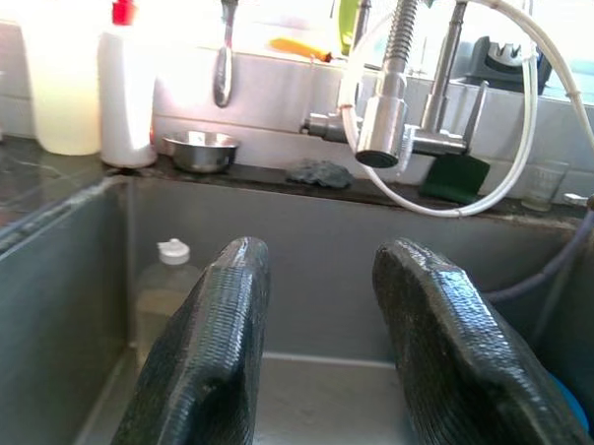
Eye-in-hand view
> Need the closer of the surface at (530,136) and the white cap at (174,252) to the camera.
The white cap at (174,252)
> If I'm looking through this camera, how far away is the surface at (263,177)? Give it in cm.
Approx. 44.1cm
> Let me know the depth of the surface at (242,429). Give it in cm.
Approx. 6.4cm
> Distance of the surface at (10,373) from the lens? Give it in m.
Approx. 0.245m
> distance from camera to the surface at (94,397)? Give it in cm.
Approx. 37.6cm
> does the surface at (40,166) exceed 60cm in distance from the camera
No
